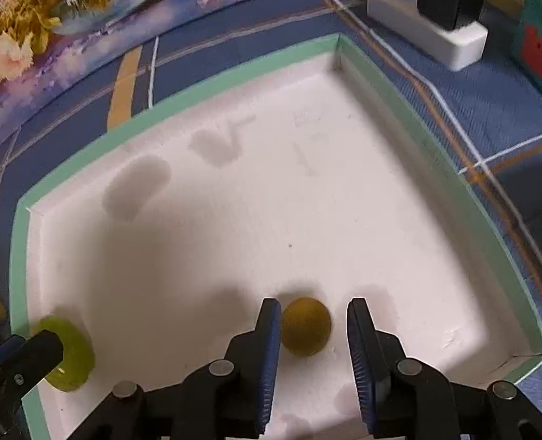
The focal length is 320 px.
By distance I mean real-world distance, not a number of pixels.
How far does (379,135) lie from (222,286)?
129mm

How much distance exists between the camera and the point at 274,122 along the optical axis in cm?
20.5

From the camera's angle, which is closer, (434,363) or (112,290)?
(434,363)

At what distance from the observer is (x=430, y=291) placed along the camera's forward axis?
14.1cm

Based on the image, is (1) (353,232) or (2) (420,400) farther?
(1) (353,232)

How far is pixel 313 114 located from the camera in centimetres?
20.1

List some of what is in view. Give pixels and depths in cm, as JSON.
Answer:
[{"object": "small yellow-brown round fruit", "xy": [306, 326], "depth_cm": 12.9}, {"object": "power strip", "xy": [427, 23], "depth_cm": 19.7}]

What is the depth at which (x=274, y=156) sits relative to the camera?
0.637ft

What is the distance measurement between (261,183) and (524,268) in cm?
16.2

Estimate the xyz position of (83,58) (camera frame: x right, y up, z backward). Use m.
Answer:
(-0.236, 0.195, -0.304)

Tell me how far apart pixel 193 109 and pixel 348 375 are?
0.192 metres

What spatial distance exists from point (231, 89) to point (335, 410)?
20.5 centimetres

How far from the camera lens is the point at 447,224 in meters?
0.151

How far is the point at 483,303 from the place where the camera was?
13.0 centimetres

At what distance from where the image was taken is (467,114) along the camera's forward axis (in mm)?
180

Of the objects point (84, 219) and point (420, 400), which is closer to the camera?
point (420, 400)

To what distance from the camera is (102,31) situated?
28.9 cm

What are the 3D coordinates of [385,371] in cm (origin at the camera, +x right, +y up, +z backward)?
(2.9, -4.0, -7.3)
